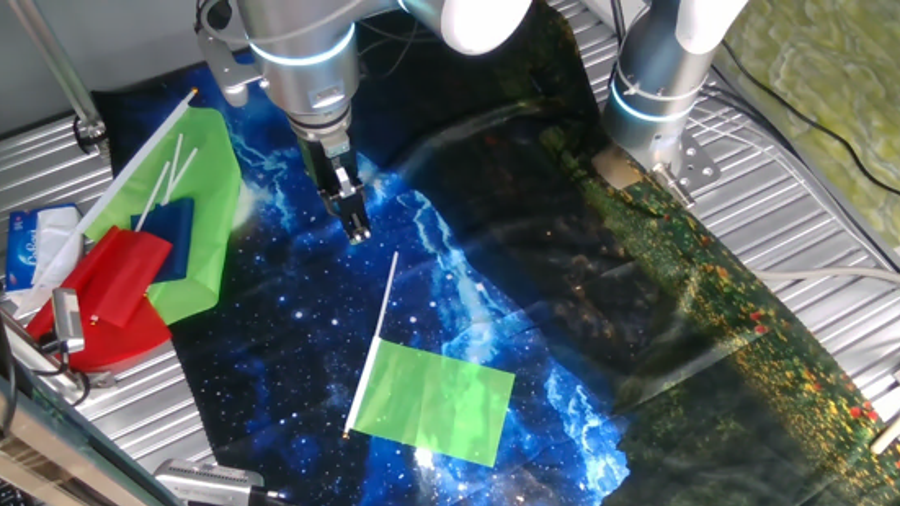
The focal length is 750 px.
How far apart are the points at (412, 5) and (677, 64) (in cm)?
46.8
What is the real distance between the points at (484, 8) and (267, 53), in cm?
20.2
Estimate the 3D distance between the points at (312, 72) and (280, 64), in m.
0.031
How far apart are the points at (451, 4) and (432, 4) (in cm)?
2.2
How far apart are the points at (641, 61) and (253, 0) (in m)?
0.568
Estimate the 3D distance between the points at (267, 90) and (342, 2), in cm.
13.5
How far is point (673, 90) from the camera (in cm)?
102.3
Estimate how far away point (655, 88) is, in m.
1.025
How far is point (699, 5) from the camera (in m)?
0.877
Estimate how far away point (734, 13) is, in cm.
92.8
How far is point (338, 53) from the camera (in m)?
0.688
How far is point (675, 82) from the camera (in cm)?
100.9
